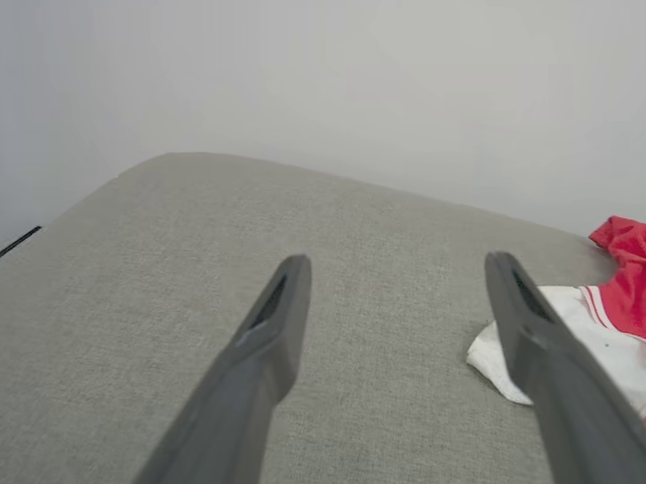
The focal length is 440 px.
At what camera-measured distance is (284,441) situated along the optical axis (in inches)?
9.73

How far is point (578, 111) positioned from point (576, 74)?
0.169 feet

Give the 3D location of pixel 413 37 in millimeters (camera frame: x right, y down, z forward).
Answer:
(111, -255, 520)

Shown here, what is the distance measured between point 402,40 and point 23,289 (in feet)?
1.491

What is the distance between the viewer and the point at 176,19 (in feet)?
1.887

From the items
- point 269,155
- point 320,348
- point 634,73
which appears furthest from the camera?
point 269,155

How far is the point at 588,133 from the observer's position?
540 mm

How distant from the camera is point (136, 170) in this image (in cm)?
48.8

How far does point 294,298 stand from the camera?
9.6cm

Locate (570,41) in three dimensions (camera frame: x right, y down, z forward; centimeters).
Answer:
(30.3, -24.7, 48.0)

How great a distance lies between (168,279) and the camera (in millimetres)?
341

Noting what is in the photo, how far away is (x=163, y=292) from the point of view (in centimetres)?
33.1

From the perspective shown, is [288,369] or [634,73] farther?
[634,73]

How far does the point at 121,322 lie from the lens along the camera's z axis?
0.306 metres

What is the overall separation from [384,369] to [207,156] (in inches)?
14.09

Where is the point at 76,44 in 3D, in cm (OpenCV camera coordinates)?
(-33.3, -26.9, 62.8)

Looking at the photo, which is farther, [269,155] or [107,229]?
[269,155]

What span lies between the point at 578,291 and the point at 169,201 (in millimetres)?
366

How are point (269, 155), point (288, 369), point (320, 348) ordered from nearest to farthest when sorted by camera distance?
point (288, 369) → point (320, 348) → point (269, 155)

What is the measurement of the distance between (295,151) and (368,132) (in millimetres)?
113

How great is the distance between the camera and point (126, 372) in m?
0.277

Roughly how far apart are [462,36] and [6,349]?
1.707 ft

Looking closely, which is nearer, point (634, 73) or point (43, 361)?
point (43, 361)
